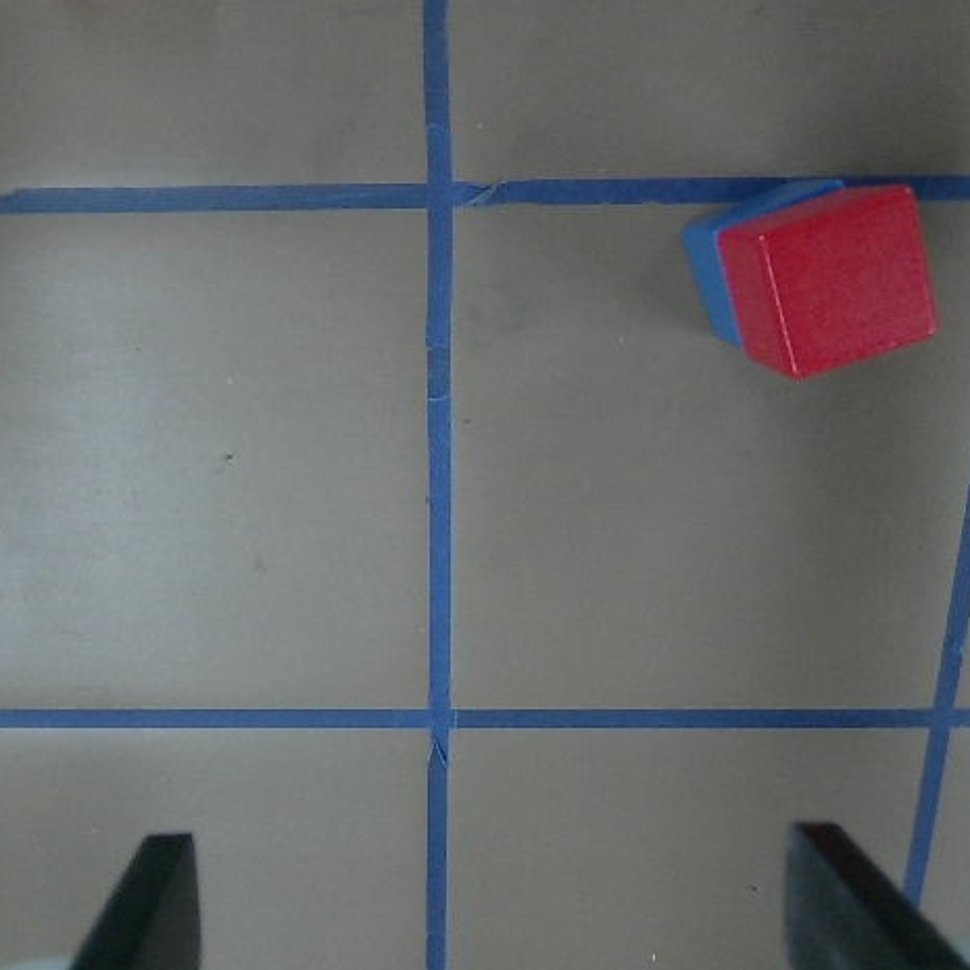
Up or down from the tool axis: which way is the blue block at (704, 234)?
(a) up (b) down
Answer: (a)
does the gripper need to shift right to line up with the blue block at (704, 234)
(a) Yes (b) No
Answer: (a)
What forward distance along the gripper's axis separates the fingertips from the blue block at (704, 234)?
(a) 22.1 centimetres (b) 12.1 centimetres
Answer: (a)
